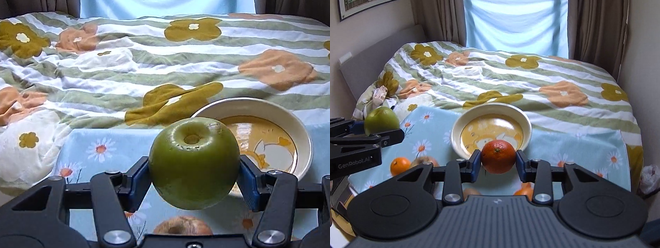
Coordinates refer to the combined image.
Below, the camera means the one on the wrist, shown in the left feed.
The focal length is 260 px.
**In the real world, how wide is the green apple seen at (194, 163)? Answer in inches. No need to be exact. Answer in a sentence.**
The real width of the green apple seen at (194, 163) is roughly 2 in.

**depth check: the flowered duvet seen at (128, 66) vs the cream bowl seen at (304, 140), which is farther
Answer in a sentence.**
Given the flowered duvet seen at (128, 66) and the cream bowl seen at (304, 140), the farther one from the lens is the flowered duvet.

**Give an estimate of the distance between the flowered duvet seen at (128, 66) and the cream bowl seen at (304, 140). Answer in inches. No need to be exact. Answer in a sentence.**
Measured in 3D, the distance from the flowered duvet seen at (128, 66) to the cream bowl seen at (304, 140) is 30 in.

